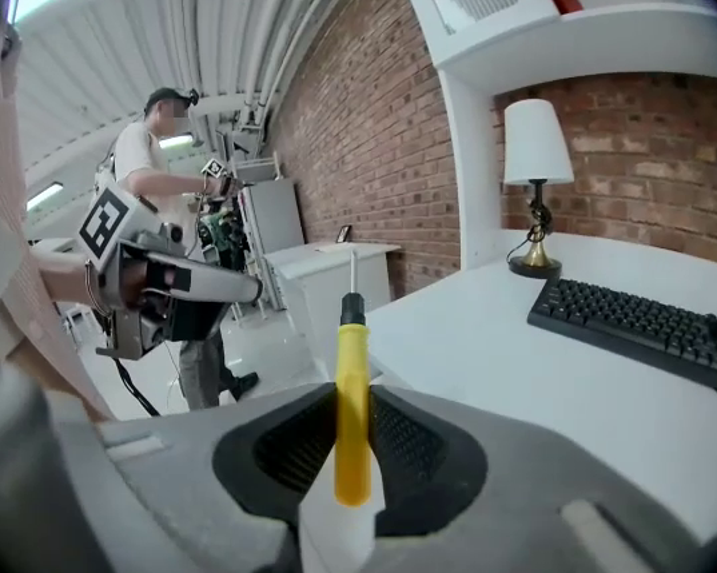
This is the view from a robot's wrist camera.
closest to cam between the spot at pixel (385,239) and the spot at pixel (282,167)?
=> The spot at pixel (385,239).
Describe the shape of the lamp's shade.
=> The shade is a tapered cylinder, a little narrower at the top than at the bottom.
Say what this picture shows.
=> A gripper holds a yellow and black screwdriver beside a white desk in a room with a brick wall, while people with handheld devices are off to the left.
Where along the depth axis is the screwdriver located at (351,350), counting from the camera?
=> Approximately 11.9 centimetres.
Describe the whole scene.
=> In the foreground, a gripper with black fingers holds a slim tool with a yellow handle upright. To the right, a white desk with a shelf holds a black keyboard and a lamp in front of a brick wall. To the left, a person in a cap stands in a bright room with a white ceiling, and another person's arm closer by holds a device with a black and white square marker.
